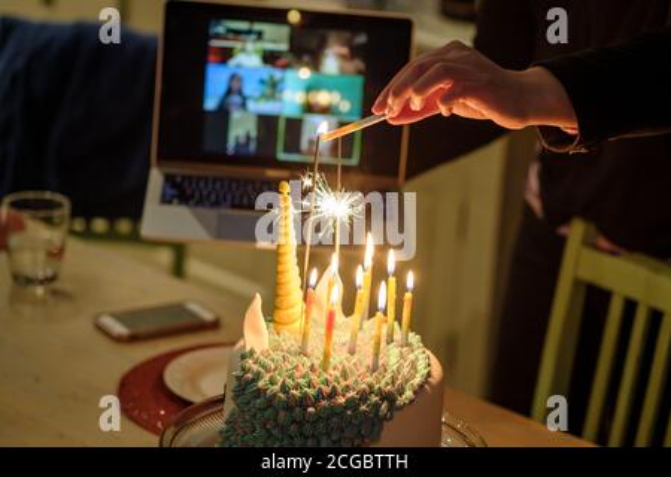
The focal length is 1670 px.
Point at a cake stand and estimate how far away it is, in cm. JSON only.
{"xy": [210, 422], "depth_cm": 145.4}
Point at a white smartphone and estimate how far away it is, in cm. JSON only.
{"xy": [155, 321], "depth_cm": 193.4}
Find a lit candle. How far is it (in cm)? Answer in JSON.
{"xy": [367, 276], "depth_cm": 141.7}
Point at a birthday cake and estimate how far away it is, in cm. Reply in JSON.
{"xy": [330, 365], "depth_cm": 138.8}
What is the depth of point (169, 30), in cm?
202.7
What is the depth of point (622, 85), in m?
1.462
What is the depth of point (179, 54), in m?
2.033
